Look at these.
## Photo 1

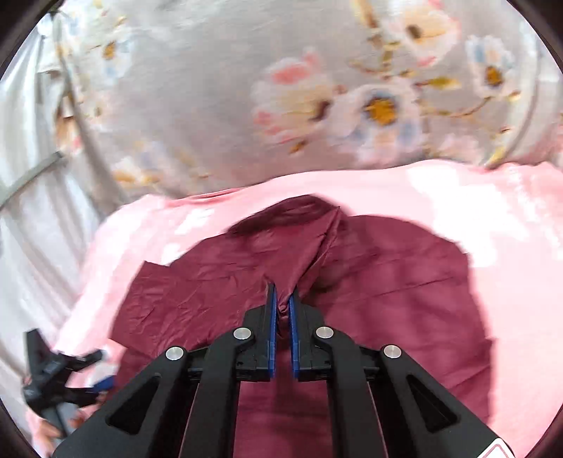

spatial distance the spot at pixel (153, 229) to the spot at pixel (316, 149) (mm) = 463
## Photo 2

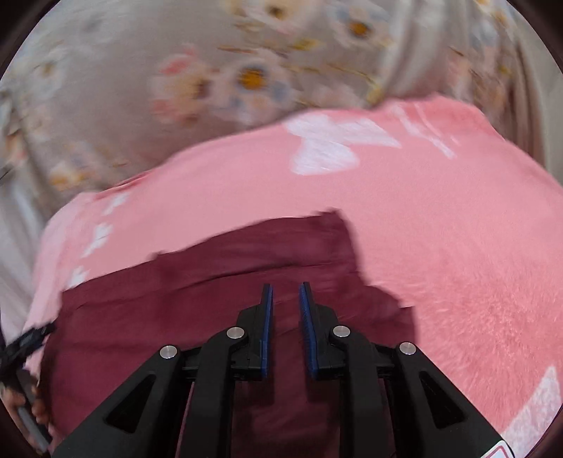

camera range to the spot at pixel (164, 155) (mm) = 524
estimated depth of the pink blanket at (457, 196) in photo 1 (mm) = 313
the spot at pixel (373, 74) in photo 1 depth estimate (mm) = 290
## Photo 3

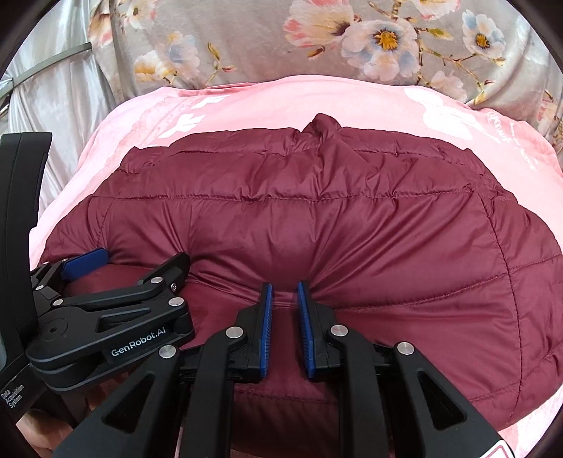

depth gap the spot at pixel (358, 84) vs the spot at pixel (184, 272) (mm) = 278
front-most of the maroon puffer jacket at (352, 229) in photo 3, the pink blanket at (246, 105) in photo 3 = maroon puffer jacket
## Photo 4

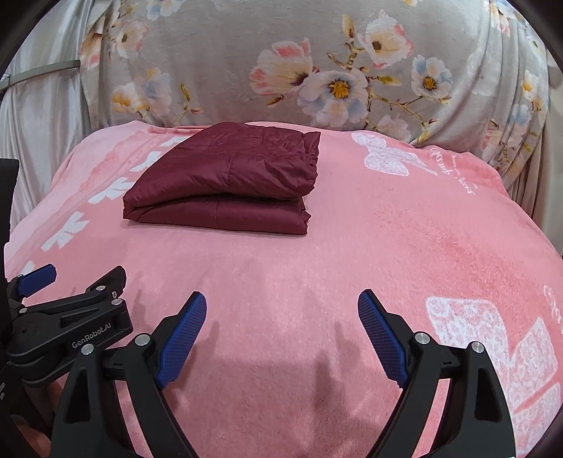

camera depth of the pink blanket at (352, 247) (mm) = 221
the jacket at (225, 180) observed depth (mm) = 216
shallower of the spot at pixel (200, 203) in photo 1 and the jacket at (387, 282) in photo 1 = jacket at (387, 282) in photo 1
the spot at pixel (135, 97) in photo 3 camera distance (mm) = 504
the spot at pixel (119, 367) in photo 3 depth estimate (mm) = 59
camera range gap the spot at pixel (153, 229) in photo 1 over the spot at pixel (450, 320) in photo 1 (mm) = 355
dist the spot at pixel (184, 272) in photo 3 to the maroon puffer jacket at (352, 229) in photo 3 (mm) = 109
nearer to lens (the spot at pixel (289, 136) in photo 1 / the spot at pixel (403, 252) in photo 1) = spot at pixel (403, 252) in photo 1
